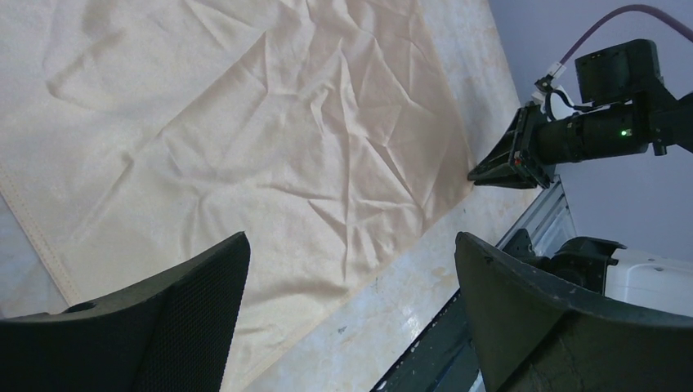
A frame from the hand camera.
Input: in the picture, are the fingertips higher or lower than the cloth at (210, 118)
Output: lower
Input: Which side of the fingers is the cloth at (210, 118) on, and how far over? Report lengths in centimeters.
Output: left: 11.9 centimeters
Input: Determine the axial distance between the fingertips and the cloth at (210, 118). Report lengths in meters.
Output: approximately 0.158 meters
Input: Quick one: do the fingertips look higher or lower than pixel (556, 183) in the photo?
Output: lower
